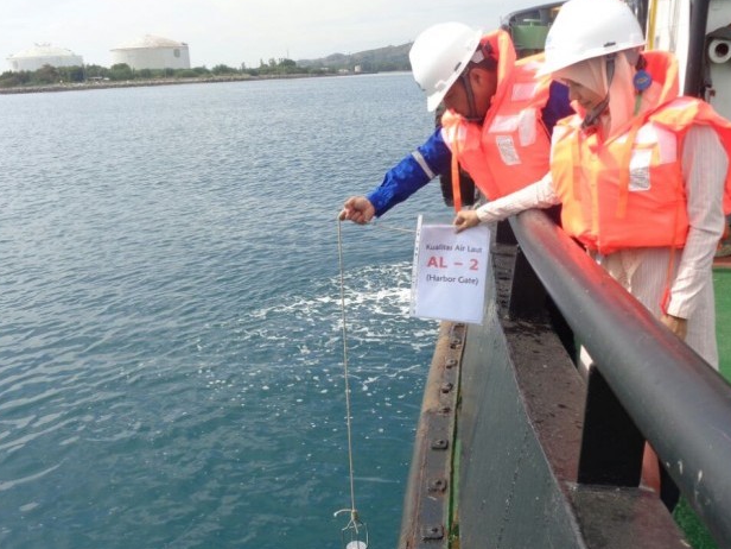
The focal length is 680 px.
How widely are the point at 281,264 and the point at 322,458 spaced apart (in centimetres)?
815

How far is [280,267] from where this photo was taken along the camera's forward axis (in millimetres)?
15670

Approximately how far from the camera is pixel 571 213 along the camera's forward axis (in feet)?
8.94

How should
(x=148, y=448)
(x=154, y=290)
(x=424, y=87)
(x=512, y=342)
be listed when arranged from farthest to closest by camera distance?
(x=154, y=290)
(x=148, y=448)
(x=424, y=87)
(x=512, y=342)

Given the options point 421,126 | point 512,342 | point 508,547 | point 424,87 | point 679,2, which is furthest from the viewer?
point 421,126

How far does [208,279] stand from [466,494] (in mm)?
12259

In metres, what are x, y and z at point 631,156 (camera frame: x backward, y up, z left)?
(-2.37, 0.41, -0.94)

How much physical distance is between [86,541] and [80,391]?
3.63 m

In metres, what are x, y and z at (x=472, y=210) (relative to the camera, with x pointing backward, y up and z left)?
(-3.24, 0.30, -0.51)

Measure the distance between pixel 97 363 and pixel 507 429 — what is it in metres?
10.1

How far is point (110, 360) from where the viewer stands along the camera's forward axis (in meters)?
11.4

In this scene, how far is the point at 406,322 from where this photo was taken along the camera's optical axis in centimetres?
1207

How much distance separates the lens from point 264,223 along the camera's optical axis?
20.2m

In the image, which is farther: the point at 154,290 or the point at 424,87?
the point at 154,290

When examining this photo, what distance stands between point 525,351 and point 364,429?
636 centimetres

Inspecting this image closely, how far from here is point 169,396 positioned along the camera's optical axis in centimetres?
1001

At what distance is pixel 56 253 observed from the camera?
59.4 ft

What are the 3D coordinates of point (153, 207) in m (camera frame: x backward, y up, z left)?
(-23.19, 2.26, 7.16)

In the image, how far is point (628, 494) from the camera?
1.62 meters

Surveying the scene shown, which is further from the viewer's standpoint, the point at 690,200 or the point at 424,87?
the point at 424,87

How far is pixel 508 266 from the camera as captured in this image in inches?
148

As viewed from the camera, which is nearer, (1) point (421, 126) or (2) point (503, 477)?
(2) point (503, 477)

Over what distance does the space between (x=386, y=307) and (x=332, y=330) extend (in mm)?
1511
